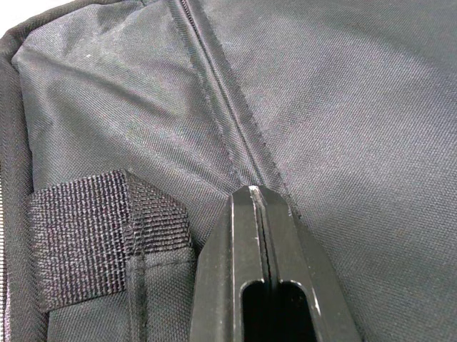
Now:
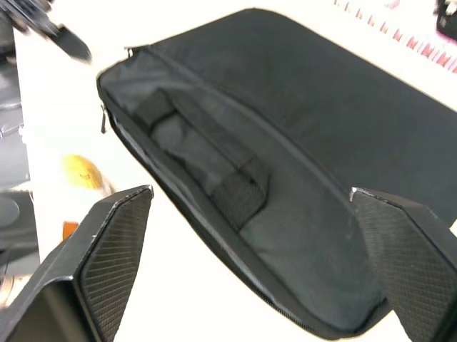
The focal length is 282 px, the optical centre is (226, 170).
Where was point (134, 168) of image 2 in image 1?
out of view
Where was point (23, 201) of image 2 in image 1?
out of view
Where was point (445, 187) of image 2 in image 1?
out of view
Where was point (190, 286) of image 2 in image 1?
out of view
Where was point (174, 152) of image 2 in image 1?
out of view
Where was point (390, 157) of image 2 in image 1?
out of view
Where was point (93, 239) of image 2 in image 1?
on the gripper
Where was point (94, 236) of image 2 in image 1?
on the gripper
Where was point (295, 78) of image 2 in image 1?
out of view
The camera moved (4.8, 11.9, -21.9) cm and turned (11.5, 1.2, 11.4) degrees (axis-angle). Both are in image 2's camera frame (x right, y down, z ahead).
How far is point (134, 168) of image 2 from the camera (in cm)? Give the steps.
In image 1: out of view, so can't triangulate
Depth ≈ 28.9 cm
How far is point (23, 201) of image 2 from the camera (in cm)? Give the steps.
In image 1: out of view, so can't triangulate
Depth ≈ 44.9 cm
